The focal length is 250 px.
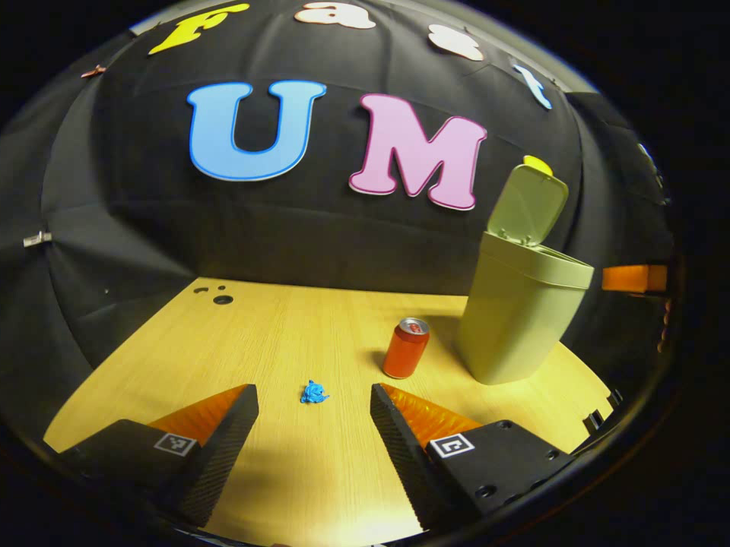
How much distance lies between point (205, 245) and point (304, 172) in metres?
0.350

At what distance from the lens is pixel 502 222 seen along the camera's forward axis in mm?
469

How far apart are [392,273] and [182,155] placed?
682 millimetres

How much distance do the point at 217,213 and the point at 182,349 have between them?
0.387 m

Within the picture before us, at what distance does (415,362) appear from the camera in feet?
1.280

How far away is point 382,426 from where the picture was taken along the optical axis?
115 millimetres

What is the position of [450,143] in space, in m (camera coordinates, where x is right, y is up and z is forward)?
(0.244, 0.386, 0.538)

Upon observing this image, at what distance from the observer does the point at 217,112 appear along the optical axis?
38.0 cm

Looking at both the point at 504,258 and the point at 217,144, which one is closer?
the point at 504,258

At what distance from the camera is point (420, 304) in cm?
72.8

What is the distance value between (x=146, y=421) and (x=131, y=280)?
1.761 ft

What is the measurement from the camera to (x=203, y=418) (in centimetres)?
8.0

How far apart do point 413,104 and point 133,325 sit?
1.072 m

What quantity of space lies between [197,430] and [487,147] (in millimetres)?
819

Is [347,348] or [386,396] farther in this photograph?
[347,348]

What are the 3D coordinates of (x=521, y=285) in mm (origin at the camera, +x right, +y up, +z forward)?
(257, -19, 340)

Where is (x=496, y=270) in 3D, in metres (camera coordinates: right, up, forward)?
(0.246, 0.009, 0.411)

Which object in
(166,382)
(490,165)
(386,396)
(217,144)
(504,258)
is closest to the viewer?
(386,396)

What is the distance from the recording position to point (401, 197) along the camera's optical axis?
59.5 cm

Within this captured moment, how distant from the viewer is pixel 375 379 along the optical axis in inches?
15.55

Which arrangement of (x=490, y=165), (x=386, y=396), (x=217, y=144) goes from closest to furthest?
(x=386, y=396)
(x=217, y=144)
(x=490, y=165)

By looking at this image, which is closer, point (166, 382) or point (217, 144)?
point (166, 382)

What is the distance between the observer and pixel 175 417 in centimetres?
7.2
